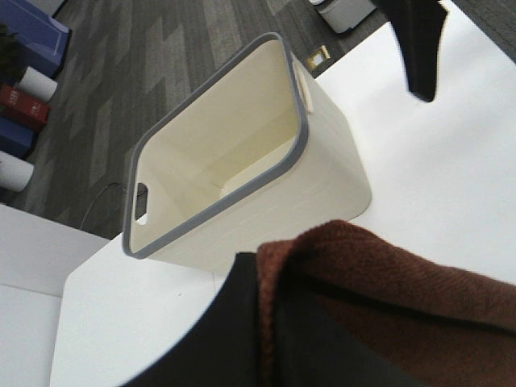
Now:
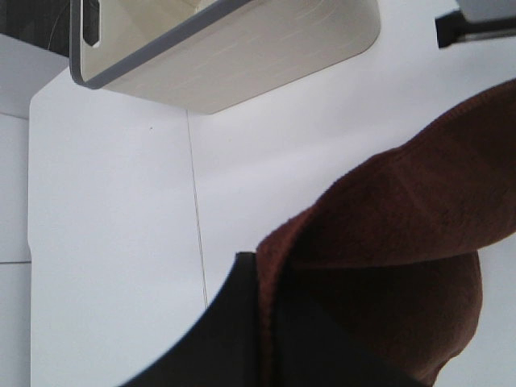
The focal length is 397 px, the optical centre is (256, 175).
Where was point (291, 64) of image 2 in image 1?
[303, 227]
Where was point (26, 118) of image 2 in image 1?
[60, 296]
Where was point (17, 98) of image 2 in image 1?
[55, 277]
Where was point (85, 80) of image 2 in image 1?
[134, 252]
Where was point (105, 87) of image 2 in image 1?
[150, 256]
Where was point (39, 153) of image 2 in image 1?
[71, 328]
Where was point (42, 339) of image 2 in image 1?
out of view
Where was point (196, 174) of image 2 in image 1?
hidden
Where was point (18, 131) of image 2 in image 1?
[53, 308]
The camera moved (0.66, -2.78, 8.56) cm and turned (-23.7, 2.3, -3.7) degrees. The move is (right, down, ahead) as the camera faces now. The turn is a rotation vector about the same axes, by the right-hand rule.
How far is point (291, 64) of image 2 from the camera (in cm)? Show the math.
Match in image 1: (303, 227)
Lens distortion: small
Without the rotation = (303, 227) rotated by (23.7, -2.3, 3.7) degrees = (290, 62)
Shift in y = 62 − 64 = -2 px, too small to triangulate
Depth by eye ≈ 49.6 cm
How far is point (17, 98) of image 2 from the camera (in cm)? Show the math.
Match in image 1: (55, 277)
Lens distortion: small
Without the rotation = (55, 277) rotated by (23.7, -2.3, 3.7) degrees = (36, 97)
Shift in x = 36 − 17 = 19 px
Pixels from centre = 36 − 256 = -220 px
Depth = (focal length × move right − pixels from centre × move ahead) / shift = (397 × 0.66 − (-220) × 8.56) / 19 = (262.02 − (-1883.2)) / 19 = 2145.22 / 19 = 112.9 cm
